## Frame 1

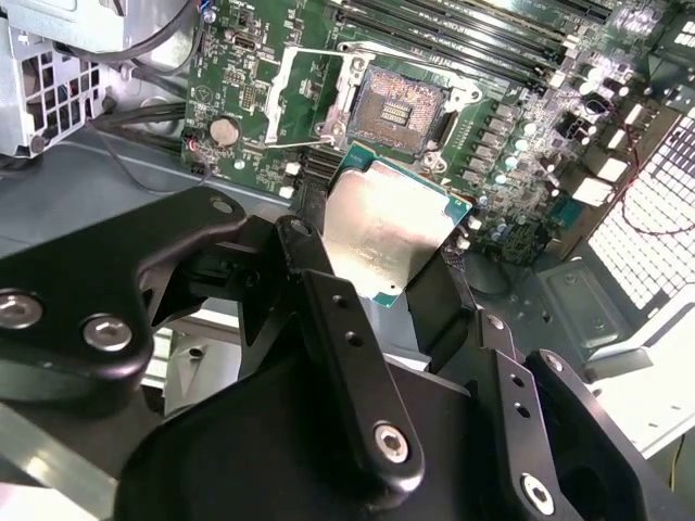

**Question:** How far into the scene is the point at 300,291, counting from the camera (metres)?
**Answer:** 0.090 metres

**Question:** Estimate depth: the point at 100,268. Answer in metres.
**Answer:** 0.073 metres

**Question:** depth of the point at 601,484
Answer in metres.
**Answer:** 0.089 metres

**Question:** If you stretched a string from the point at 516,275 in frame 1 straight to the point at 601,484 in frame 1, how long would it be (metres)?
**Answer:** 0.284 metres

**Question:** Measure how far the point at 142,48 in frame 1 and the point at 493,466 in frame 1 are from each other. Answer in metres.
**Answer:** 0.246 metres

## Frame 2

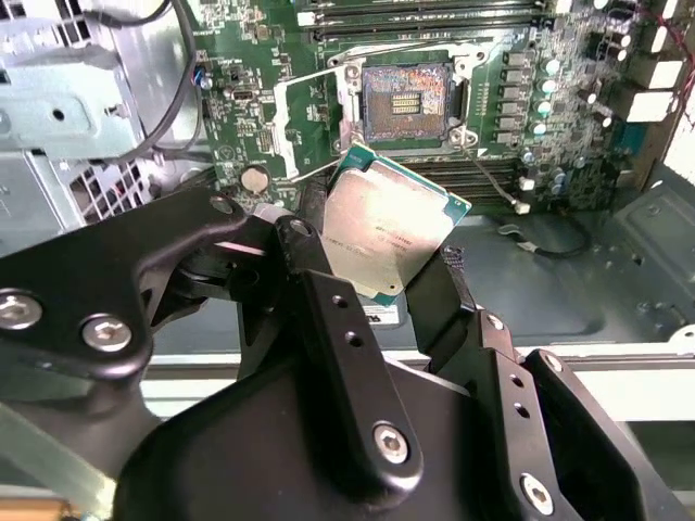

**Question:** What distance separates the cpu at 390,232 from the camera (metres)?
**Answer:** 0.145 metres

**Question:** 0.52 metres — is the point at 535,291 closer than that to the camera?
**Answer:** Yes

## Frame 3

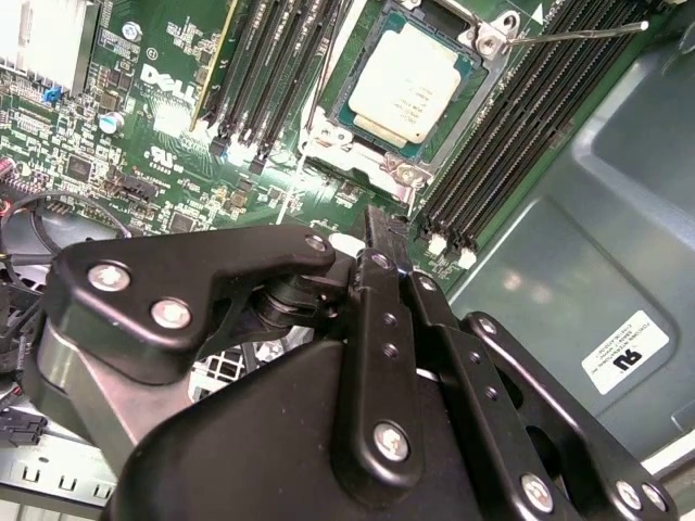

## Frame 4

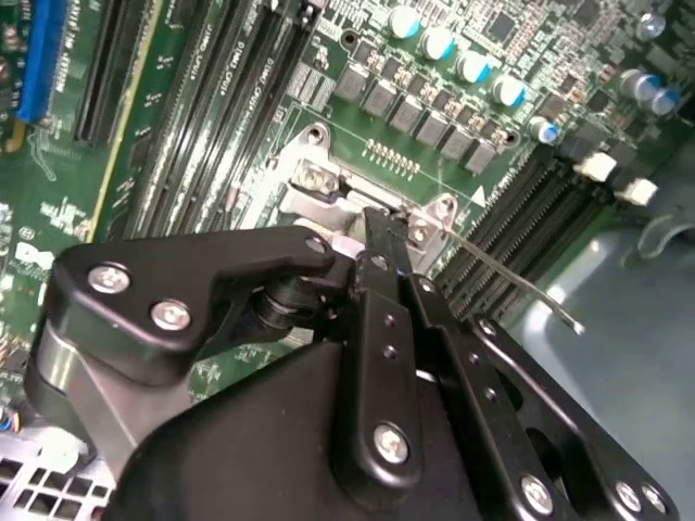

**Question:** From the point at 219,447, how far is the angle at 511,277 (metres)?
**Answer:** 0.151 metres

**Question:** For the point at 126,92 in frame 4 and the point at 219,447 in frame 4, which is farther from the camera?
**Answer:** The point at 126,92 in frame 4

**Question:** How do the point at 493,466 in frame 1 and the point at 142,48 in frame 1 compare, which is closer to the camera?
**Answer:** The point at 493,466 in frame 1

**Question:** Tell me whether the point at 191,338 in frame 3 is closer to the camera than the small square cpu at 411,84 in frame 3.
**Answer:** Yes

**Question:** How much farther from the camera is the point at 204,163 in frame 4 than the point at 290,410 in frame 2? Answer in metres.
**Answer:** 0.083 metres

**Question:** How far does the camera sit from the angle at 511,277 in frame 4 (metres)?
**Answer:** 0.180 metres

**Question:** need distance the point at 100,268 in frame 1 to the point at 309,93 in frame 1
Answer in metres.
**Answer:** 0.253 metres

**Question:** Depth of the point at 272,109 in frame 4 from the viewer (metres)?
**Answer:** 0.144 metres

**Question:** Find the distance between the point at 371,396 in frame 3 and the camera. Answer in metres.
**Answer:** 0.070 metres

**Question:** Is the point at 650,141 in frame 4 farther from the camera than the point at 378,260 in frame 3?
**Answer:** Yes

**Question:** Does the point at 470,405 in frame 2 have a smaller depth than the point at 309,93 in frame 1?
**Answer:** Yes

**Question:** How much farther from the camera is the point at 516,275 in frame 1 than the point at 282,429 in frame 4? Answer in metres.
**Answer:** 0.292 metres

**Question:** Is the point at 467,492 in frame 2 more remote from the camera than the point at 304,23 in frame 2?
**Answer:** No

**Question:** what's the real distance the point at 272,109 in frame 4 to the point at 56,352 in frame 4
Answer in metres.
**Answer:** 0.102 metres

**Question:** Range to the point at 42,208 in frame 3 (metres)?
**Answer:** 0.233 metres

